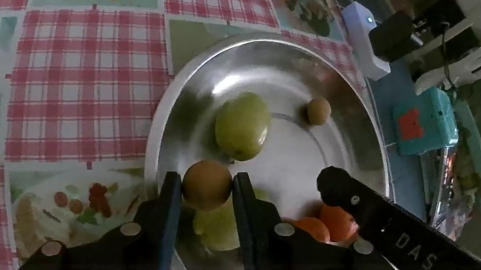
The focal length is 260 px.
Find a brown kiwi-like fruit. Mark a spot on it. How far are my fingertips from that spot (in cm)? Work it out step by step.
Where the fingertips would meet: at (203, 178), depth ≈ 13.1 cm
Brown kiwi-like fruit: at (207, 182), depth ≈ 11.6 cm
Ahead = object depth - fingertip depth = 11.6 - 13.1 = -1.5 cm
Right of the fingertips ≈ 0.2 cm
Down from the fingertips ≈ -0.2 cm
Straight-line distance = √(ahead² + right² + down²) = √((-1.5)² + 0.2² + (-0.2)²) = 1.5 cm
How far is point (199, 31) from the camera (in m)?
0.225
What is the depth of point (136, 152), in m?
0.172
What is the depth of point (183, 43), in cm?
21.5
